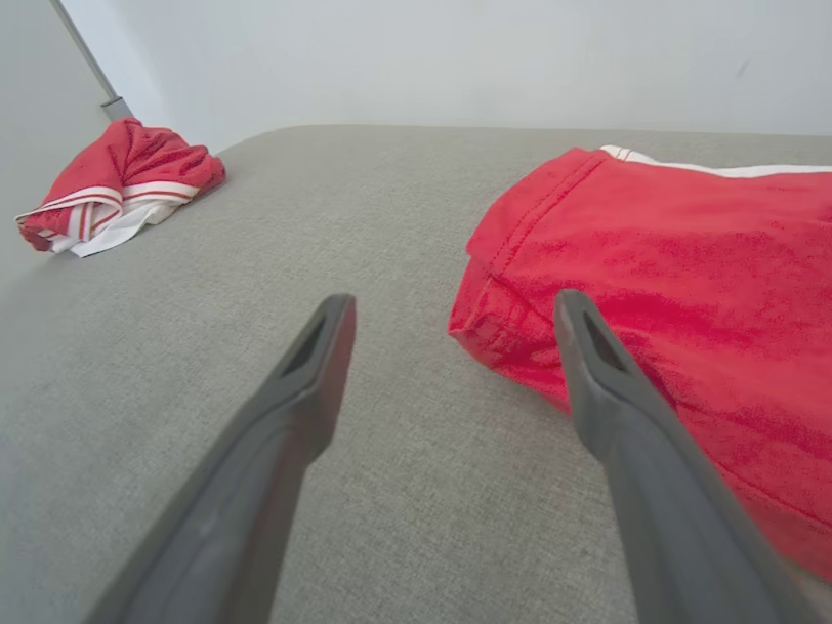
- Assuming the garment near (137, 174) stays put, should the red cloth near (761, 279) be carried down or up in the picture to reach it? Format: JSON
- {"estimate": "up"}
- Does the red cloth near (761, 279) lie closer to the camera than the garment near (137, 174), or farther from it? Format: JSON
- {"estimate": "closer"}
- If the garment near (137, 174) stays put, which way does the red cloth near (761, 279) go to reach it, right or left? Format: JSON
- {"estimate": "left"}
